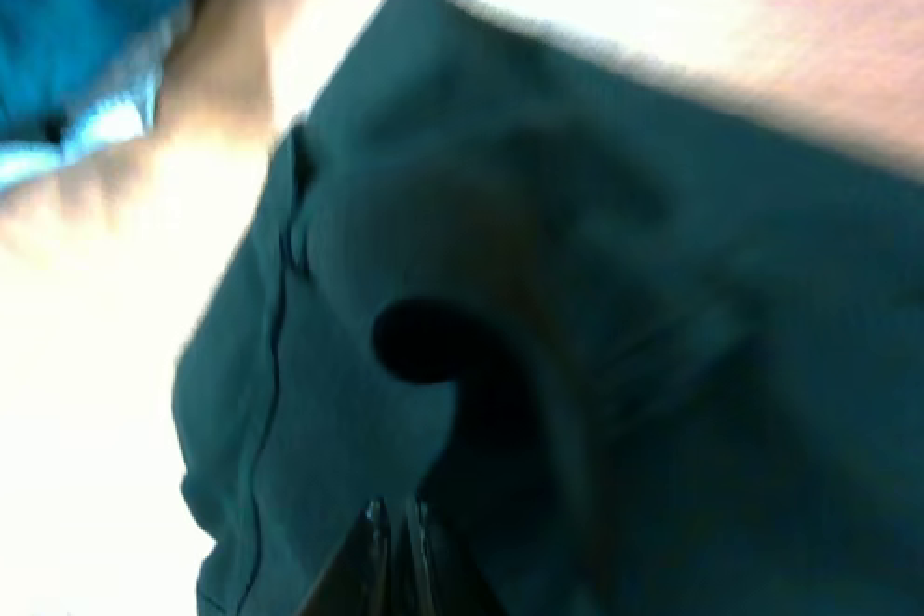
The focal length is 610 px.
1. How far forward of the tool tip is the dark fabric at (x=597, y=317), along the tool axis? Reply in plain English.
Around 6.4 centimetres forward.
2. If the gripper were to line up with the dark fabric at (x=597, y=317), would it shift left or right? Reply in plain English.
My answer: right.
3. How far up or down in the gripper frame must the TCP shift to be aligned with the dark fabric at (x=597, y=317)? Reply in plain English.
Moving 0.6 centimetres up aligns it.
